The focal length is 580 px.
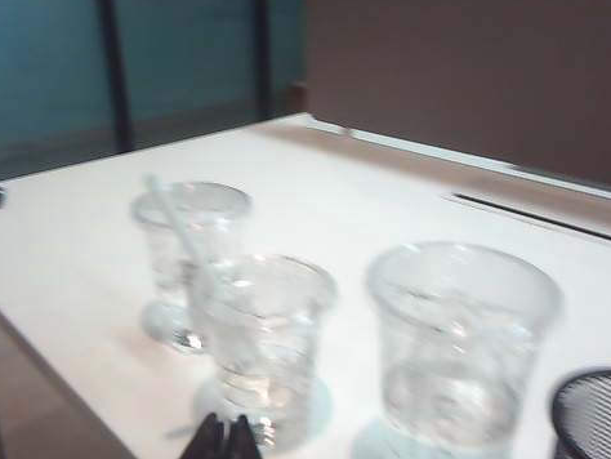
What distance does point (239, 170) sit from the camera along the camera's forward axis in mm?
933

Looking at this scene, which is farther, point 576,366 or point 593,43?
point 593,43

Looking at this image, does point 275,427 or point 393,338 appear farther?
point 275,427

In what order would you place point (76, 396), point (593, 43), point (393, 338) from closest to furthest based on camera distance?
point (393, 338) → point (76, 396) → point (593, 43)

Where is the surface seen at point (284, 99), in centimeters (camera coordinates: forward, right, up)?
(419.5, -15.3, 93.5)

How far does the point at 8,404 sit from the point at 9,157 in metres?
1.734

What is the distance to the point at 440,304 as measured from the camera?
11.13 inches

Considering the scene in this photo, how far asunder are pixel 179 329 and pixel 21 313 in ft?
0.576

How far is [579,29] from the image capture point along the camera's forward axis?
0.761 metres

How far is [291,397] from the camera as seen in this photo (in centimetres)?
39.1

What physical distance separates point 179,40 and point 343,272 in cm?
315.3

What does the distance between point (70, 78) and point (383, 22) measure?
2.503 m

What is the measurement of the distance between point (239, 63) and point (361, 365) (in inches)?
140.90

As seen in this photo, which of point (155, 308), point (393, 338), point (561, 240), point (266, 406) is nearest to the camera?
point (393, 338)

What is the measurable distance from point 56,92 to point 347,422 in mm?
3007

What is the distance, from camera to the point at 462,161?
3.186 ft

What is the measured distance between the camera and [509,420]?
0.987 feet

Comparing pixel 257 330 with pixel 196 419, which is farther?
pixel 196 419

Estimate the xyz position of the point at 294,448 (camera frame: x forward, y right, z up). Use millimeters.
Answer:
(396, -7, -145)

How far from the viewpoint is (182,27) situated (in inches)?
135.02

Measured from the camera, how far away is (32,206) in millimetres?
792

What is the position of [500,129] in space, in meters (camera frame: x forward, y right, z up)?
(0.889, 0.292, 0.150)

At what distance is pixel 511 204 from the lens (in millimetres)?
800
